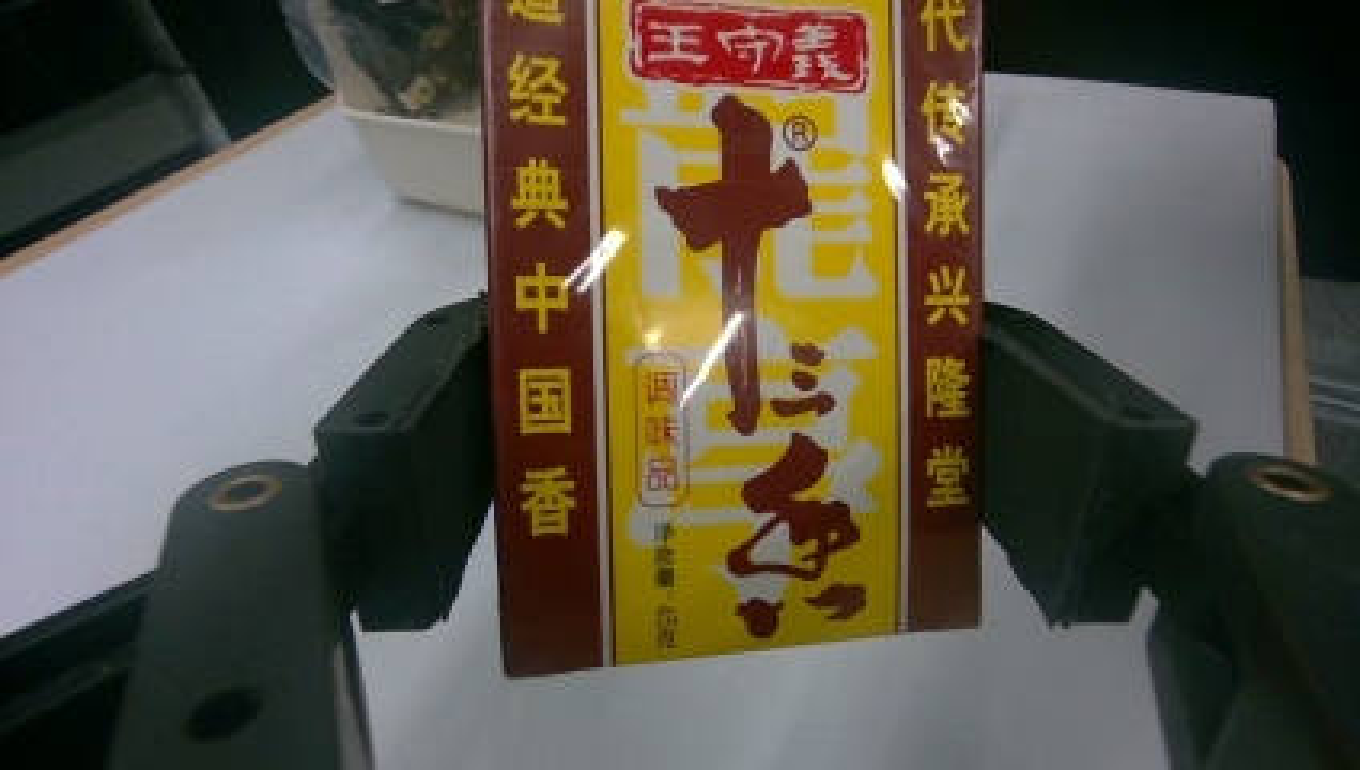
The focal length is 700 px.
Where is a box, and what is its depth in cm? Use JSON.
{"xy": [732, 139], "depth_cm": 8.0}
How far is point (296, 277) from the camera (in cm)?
30.7
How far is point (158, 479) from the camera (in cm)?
22.5
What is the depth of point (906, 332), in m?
0.081
